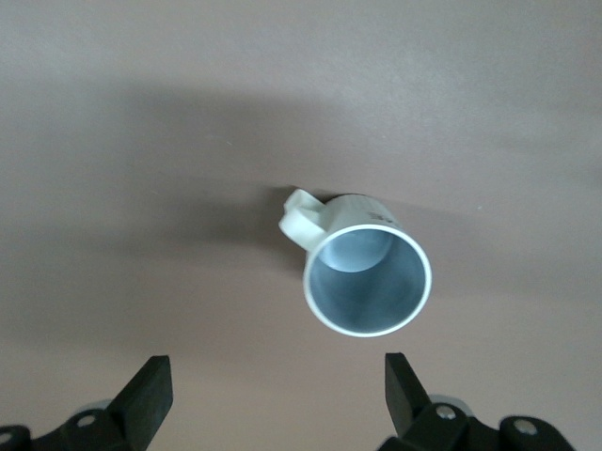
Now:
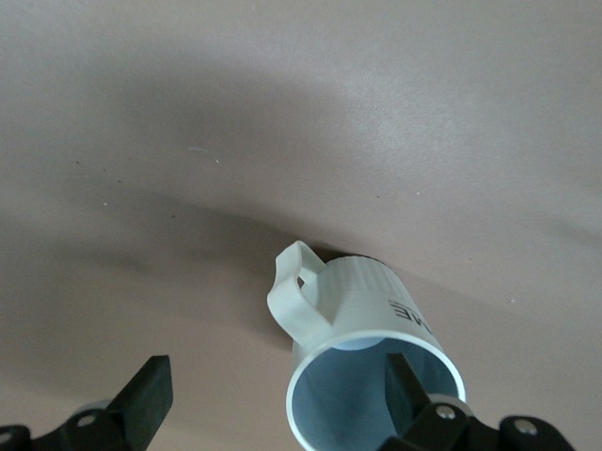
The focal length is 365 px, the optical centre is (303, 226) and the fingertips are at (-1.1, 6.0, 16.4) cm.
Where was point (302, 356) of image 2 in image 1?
[309, 254]
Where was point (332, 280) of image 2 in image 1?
[328, 211]
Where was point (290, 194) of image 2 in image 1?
[290, 159]
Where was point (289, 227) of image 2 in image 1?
[294, 184]
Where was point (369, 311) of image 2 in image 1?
[352, 219]
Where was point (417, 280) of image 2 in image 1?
[398, 205]
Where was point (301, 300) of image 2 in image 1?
[303, 218]
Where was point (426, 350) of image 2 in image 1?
[393, 234]
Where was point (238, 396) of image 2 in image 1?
[278, 325]
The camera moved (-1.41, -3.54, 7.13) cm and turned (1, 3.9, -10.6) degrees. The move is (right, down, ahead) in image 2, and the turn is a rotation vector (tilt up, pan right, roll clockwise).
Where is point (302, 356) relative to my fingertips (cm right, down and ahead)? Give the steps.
Same point in image 1: (309, 254)
Lens distortion: small
With the camera's turn undone = (309, 254) rotated by (-1, -3.9, 10.6) degrees = (278, 259)
Disparity in y = 259 - 356 = -97 px
Pixels from centre = 259 - 226 = 33 px
Depth = (focal length * move down - pixels from centre * move ahead) / disparity = (365 * (-3.54) - 33 * 7.13) / (-97) = (-1292.1 - 235.29) / (-97) = -1527.39 / (-97) = 15.7 cm
Right of the camera = (x - centre x) * depth / focal length = (302 - 303) * 15.7 / 365 = 0.0 cm
Down from the camera = (y - centre y) * depth / focal length = (356 - 226) * 15.7 / 365 = 5.6 cm
Offset = (right, down, depth) - fingertips = (0.0, 5.6, 15.7) - (-1.1, 6.0, 16.4) = (1.1, -0.4, -0.7) cm
Is that point where the fingertips would close? yes
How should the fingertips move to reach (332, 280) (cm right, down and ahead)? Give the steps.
Same point in image 1: (328, 211)
Lens distortion: small
With the camera's turn undone = (328, 211) rotated by (-1, -3.9, 10.6) degrees = (305, 220)
Disparity in y = 220 - 280 = -60 px
Pixels from centre = 220 - 226 = -6 px
Depth = (focal length * move down - pixels from centre * move ahead) / disparity = (365 * (-3.54) - (-6) * 7.13) / (-60) = (-1292.1 - (-42.78)) / (-60) = -1249.32 / (-60) = 20.8 cm
Right of the camera = (x - centre x) * depth / focal length = (332 - 303) * 20.8 / 365 = 1.7 cm
Down from the camera = (y - centre y) * depth / focal length = (280 - 226) * 20.8 / 365 = 3.1 cm
Offset = (right, down, depth) - fingertips = (1.7, 3.1, 20.8) - (-1.1, 6.0, 16.4) = (2.8, -2.9, 4.4) cm
Is that point where the fingertips would close? no
